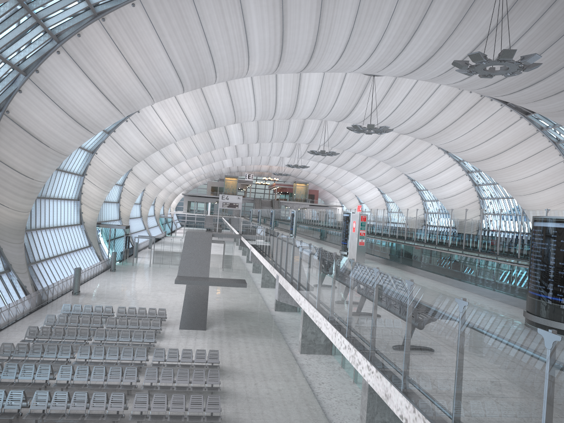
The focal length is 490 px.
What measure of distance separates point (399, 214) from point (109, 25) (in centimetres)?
1639

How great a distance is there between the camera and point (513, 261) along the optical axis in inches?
503

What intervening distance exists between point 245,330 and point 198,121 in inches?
981

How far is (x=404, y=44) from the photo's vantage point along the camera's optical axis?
29265 millimetres

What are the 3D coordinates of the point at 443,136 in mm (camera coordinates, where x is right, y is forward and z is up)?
(16739, 50751, 7754)

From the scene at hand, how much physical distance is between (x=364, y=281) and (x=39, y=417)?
1200 centimetres

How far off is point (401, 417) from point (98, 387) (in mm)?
14147

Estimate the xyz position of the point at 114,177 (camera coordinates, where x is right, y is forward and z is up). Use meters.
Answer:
(-15.99, 46.73, 3.24)

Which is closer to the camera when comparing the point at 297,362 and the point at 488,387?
the point at 488,387

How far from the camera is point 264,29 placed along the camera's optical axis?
26.6 metres

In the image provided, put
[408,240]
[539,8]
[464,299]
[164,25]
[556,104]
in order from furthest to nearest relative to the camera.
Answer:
1. [556,104]
2. [539,8]
3. [164,25]
4. [408,240]
5. [464,299]

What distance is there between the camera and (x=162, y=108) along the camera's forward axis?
4255 centimetres

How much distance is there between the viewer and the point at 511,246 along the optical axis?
1335 centimetres

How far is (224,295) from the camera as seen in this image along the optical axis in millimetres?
37475

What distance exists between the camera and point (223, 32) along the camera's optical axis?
26.1 metres

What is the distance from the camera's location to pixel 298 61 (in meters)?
30.8

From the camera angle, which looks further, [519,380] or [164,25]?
[164,25]

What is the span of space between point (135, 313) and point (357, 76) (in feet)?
92.1

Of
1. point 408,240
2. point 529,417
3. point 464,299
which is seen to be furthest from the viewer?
point 408,240

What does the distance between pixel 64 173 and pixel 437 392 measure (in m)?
39.3

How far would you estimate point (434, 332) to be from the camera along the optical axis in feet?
13.2

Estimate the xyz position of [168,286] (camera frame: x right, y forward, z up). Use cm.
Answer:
(-918, 3962, -610)

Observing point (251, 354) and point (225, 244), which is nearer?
point (251, 354)
